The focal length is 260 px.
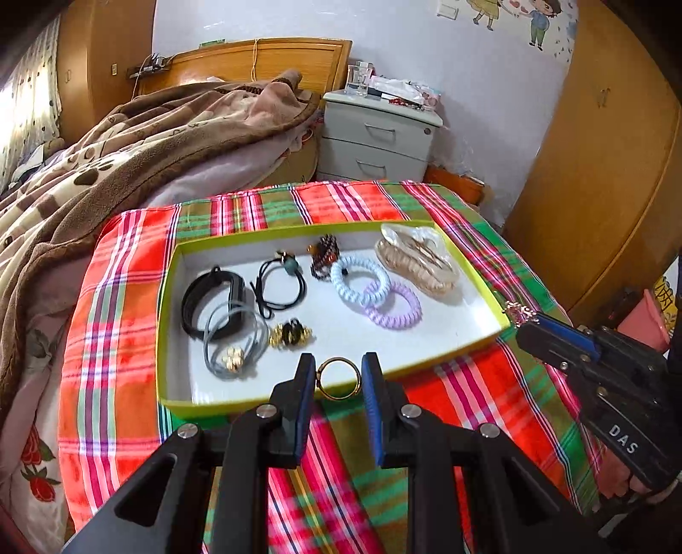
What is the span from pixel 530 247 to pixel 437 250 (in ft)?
3.595

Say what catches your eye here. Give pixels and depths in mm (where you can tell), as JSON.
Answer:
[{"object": "plaid-covered table", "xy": [469, 409], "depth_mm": 176}, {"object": "grey nightstand", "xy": [375, 141], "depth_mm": 769}, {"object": "black band", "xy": [204, 307]}, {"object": "yellow-green tray", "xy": [166, 298], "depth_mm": 171}, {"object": "gold ring", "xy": [338, 379]}, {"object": "brown blanket", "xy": [127, 162]}]

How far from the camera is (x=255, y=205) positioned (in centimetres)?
30.2

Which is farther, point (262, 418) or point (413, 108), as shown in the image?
point (413, 108)

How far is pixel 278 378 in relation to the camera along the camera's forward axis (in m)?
0.174

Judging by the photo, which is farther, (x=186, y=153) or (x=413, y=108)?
(x=413, y=108)

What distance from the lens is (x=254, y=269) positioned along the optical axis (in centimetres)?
23.6

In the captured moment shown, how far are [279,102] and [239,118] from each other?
16.8cm

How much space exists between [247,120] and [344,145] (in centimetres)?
34.2

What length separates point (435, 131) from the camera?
0.697 m

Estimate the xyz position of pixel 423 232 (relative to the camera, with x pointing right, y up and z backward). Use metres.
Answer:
(0.087, 0.061, -0.248)

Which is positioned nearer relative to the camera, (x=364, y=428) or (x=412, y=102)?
(x=364, y=428)

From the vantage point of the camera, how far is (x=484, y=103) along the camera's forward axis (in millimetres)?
860

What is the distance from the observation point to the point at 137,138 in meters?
0.571

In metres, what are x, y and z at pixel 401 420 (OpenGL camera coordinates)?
(0.020, -0.040, -0.074)

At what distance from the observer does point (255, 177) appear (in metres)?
0.572

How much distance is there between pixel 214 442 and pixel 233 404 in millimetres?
71

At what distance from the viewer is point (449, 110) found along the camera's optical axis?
94.7cm
